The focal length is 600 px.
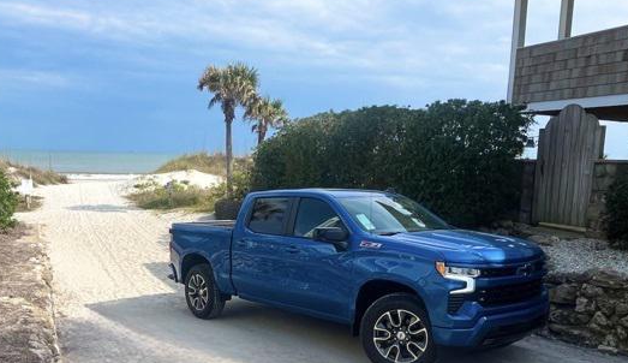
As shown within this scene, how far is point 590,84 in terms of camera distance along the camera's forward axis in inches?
480

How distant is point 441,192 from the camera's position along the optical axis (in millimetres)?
10327

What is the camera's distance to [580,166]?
9682mm

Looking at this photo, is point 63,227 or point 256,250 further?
point 63,227

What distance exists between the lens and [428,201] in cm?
1057

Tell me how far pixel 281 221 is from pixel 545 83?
866cm

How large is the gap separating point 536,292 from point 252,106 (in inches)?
950

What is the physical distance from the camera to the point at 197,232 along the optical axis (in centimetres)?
802

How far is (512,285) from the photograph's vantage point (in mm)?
5618

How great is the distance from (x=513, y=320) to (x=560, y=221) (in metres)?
5.06

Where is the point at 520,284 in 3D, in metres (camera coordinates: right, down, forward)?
(1.94, 0.97, 5.72)

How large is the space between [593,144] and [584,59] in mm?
3597

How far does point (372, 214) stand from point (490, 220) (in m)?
4.62

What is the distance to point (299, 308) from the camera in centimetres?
659

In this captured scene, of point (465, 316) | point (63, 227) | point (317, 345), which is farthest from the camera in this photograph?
point (63, 227)

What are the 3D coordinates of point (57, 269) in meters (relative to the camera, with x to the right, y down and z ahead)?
(-4.89, 1.68, 11.23)

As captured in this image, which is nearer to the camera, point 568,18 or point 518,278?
point 518,278

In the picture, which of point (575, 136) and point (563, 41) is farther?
point (563, 41)

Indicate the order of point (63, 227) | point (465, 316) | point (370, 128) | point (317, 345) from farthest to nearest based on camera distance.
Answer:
point (63, 227) → point (370, 128) → point (317, 345) → point (465, 316)

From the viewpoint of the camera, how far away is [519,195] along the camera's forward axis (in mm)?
10600

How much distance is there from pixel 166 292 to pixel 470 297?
5.79 m

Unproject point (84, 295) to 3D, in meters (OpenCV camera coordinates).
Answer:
(-3.57, 1.77, 9.19)

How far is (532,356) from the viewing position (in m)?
6.46
